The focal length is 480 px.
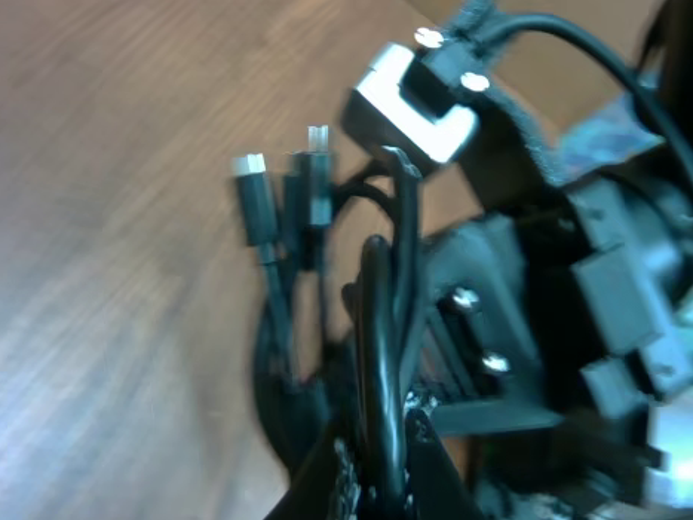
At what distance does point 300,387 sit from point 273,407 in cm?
1.0

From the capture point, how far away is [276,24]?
1.813 feet

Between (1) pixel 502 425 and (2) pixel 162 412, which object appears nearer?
(1) pixel 502 425

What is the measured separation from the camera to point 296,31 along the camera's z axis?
562mm

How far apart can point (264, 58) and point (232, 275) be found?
25.5cm

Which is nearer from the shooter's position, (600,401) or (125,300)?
(600,401)

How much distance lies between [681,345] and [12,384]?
0.359 meters

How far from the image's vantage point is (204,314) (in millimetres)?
386

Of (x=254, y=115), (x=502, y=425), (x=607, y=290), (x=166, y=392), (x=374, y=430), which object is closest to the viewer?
(x=374, y=430)

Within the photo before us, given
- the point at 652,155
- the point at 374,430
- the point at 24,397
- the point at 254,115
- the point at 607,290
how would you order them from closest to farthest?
the point at 374,430, the point at 607,290, the point at 652,155, the point at 24,397, the point at 254,115

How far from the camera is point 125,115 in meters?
0.424

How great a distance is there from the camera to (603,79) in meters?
0.678

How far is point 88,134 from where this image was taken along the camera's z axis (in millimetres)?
403

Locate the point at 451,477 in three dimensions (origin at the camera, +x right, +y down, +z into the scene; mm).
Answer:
(15, 30, 65)

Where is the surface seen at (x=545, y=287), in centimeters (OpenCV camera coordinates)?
(5.7, 0.8, 13.4)

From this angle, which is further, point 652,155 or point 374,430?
point 652,155

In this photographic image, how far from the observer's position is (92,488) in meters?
0.312

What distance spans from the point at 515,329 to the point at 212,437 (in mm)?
281

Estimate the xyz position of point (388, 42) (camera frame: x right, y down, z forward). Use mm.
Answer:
(56, -289, 637)

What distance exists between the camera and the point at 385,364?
0.078m

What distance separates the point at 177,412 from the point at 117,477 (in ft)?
0.169

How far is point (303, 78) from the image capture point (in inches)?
21.22

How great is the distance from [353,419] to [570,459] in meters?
0.305
